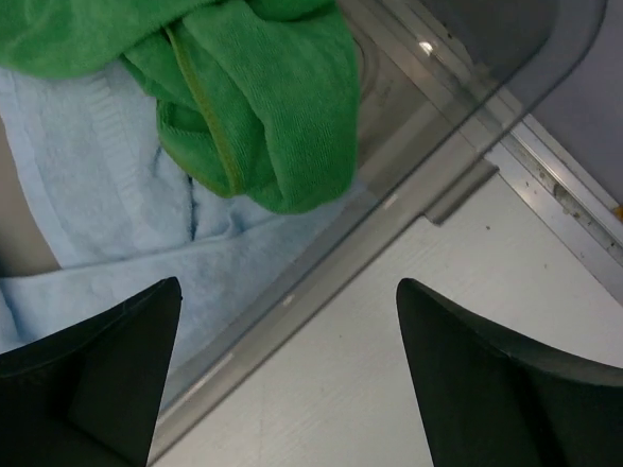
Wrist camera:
How far to go forward till I'm level with the blue towel at (82, 179)? Give it in cm.
Estimated 12.1 centimeters.
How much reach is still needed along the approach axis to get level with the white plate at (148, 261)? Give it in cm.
The camera can't see the white plate from here.
Do you have the tub in sight? (Y/N)
Y.
